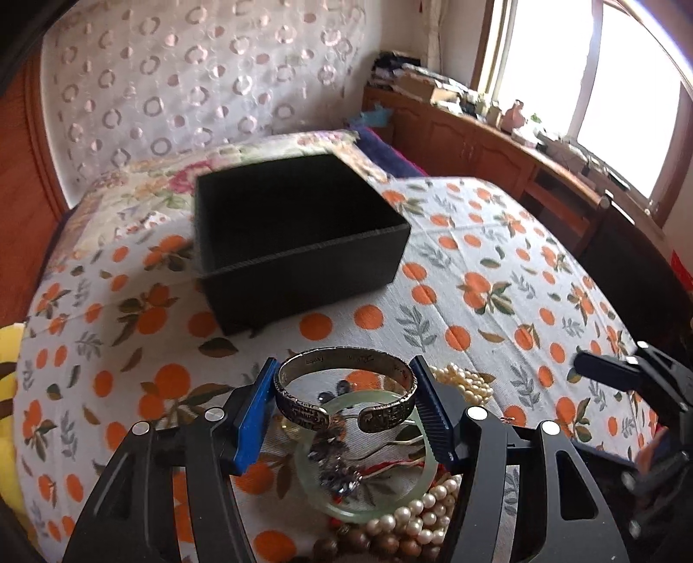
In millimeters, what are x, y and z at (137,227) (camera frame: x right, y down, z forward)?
(-628, -203, 605)

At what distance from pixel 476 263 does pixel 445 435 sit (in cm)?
20.1

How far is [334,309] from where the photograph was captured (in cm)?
18.2

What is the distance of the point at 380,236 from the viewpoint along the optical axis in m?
0.149

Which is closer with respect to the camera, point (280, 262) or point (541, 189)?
point (280, 262)

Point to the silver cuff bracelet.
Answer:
[346, 389]

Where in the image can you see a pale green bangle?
(368, 476)

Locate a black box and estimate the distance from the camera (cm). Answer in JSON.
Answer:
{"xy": [299, 234], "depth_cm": 22.6}

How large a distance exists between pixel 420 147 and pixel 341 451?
70.69 inches

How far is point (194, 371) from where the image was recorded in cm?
14.0

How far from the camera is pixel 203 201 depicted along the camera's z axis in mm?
186

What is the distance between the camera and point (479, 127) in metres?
1.077

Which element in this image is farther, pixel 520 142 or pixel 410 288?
pixel 520 142

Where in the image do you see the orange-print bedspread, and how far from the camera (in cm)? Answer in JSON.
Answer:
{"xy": [497, 303], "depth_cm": 20.4}

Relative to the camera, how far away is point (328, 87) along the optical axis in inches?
61.33

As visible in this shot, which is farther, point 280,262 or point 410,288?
point 410,288

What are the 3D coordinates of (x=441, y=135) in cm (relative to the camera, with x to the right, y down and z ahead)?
(57.0, -95.2, 131.8)

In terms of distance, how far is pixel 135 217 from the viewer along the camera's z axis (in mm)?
643

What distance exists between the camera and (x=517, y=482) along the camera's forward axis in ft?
0.363

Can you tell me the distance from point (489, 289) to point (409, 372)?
150 mm

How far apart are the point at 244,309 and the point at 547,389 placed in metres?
0.225
